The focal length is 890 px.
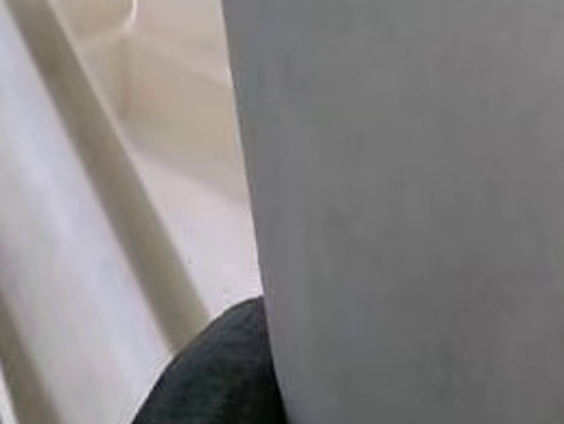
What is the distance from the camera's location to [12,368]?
20.5 centimetres

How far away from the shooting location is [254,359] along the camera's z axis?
7.6 centimetres

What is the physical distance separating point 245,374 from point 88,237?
5.92 inches

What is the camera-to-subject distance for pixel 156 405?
7.4cm

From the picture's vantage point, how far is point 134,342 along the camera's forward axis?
199mm

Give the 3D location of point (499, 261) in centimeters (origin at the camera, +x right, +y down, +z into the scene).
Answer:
(1.5, 0.3, 5.9)

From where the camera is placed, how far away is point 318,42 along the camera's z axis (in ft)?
0.198

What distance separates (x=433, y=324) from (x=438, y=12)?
0.070 ft

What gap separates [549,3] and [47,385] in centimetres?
16.6

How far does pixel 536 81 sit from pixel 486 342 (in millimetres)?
18

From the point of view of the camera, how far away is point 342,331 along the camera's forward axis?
0.214 feet

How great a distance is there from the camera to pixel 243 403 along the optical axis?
0.071 m

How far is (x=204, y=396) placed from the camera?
0.237 feet

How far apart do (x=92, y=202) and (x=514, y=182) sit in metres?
0.182

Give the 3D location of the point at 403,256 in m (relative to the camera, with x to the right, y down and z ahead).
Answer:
(0.008, 0.003, 0.061)

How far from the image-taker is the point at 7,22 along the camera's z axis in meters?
0.270

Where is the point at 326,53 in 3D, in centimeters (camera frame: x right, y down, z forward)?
(0.3, -1.1, 6.0)

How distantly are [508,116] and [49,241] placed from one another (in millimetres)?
172
